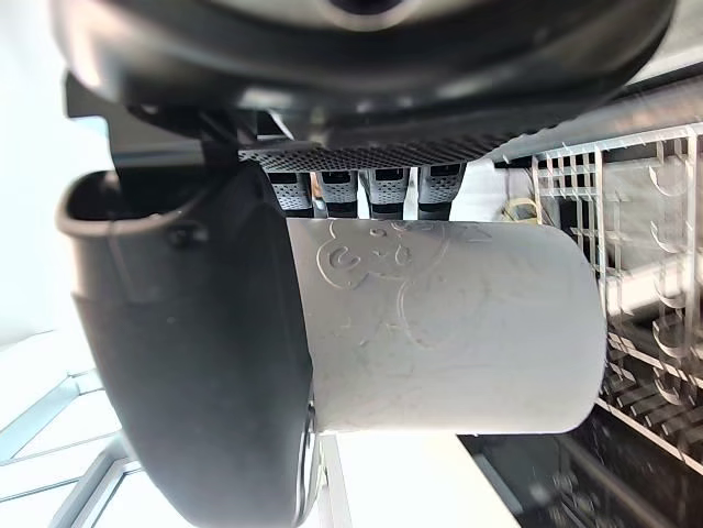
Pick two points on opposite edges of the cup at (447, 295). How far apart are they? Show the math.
Real span ≈ 5.9 cm
Edges: (447, 431), (448, 222)
Span in the image = √((448 − 447)² + (431 − 222)²) = 209 px
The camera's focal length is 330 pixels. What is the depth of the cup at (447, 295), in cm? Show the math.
Distance = focal length × real span ÷ span in the image = 330 × 5.9 ÷ 209 = 9.3 cm
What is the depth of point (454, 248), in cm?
9.4
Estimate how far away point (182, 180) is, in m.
0.05
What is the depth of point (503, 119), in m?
0.06
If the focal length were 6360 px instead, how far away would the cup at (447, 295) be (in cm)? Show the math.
Distance = focal length × real span ÷ span in the image = 6360 × 5.9 ÷ 209 = 179.5 cm
